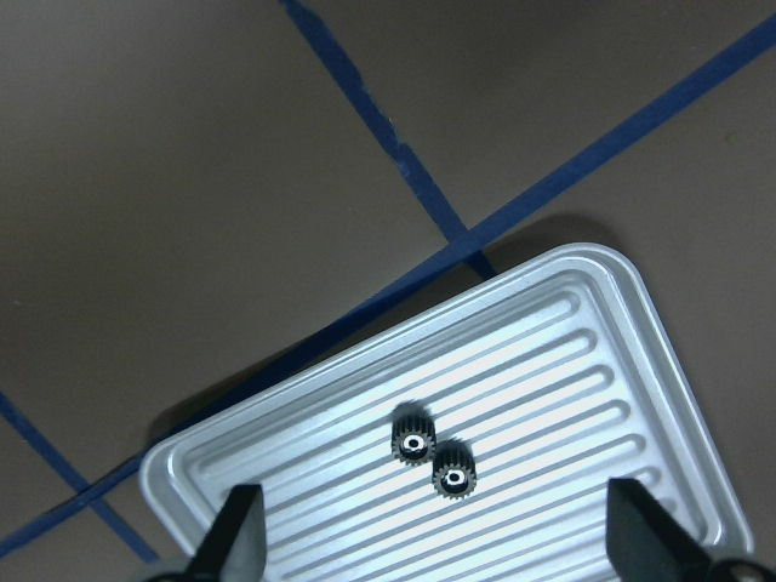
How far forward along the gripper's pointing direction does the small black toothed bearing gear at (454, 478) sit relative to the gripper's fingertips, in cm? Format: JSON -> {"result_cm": 11.2}
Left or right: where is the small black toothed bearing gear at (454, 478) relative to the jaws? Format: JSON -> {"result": "right"}
